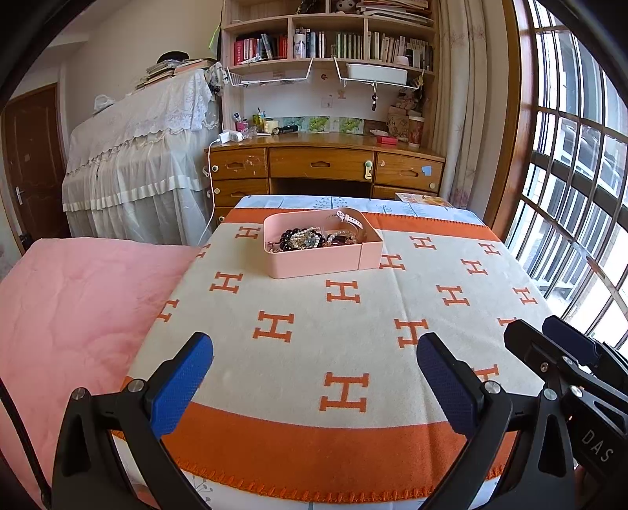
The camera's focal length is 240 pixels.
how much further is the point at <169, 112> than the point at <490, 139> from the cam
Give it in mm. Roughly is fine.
241 mm
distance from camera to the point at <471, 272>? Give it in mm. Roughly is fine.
368 mm
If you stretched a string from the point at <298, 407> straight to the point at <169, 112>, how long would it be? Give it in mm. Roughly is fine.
1459 mm
